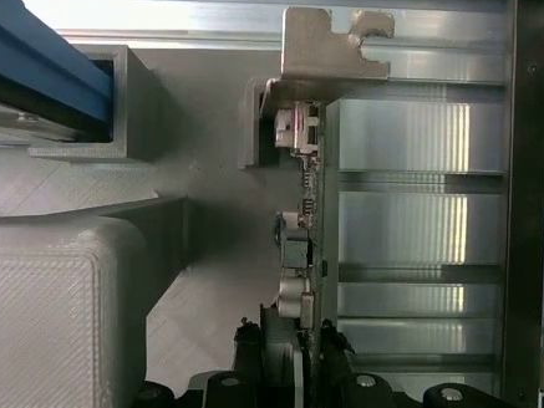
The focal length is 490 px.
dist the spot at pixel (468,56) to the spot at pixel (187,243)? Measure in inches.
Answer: Approximately 6 inches.
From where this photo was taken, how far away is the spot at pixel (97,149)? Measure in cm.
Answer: I'd say 16 centimetres.
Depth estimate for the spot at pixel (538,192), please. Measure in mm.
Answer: Approximately 197 millimetres.
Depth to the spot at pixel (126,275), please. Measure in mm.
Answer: Around 68 millimetres.
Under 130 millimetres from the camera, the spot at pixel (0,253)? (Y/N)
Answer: Y
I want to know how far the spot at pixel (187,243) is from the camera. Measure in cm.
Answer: It's 20 centimetres away.
